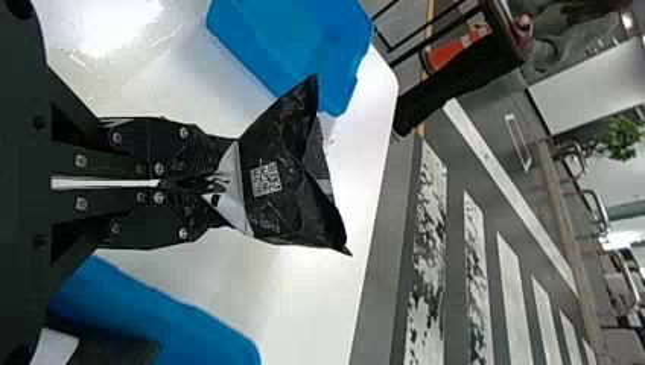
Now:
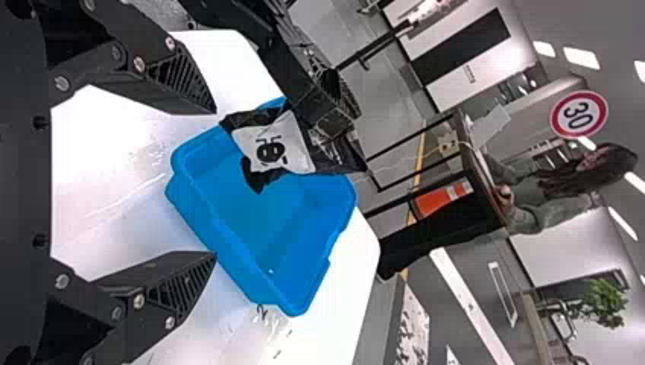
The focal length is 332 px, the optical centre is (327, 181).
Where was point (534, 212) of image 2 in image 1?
[554, 42]
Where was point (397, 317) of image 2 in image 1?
[417, 170]
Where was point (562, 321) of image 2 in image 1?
[574, 162]
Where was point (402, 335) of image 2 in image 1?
[422, 183]
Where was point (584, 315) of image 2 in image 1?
[598, 153]
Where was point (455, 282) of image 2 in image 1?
[471, 135]
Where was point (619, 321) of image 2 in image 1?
[632, 153]
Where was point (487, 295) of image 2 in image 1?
[503, 147]
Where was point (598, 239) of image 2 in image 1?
[625, 75]
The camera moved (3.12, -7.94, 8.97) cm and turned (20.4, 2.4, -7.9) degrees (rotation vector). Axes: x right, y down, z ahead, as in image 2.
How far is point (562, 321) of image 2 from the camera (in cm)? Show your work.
Match in image 1: (574, 162)
Lens distortion: small
With the camera's turn undone = (574, 162) rotated by (-20.4, -2.4, 7.9) degrees = (559, 317)
Disparity in y = 317 − 321 = -4 px, too small to triangulate
Depth ≈ 574.1 cm
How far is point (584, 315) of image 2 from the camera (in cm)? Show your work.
Match in image 1: (598, 153)
Lens distortion: small
With the camera's turn undone = (598, 153) rotated by (-20.4, -2.4, 7.9) degrees = (582, 310)
Disparity in y = 310 − 315 = -5 px, too small to triangulate
Depth ≈ 564.8 cm
